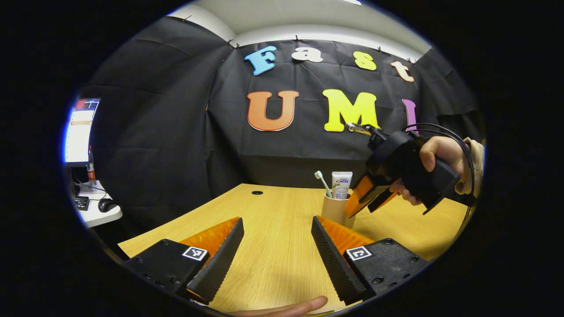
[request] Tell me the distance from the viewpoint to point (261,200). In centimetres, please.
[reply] 51.2 centimetres.
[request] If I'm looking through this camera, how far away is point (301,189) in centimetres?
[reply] 70.3 centimetres.
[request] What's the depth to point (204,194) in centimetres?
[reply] 68.2 centimetres.
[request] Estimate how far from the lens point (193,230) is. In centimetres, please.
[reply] 24.6 centimetres.
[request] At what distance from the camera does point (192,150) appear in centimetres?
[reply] 62.8 centimetres.
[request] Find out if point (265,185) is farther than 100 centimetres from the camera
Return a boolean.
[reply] False
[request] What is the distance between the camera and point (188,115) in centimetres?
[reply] 58.6 centimetres.
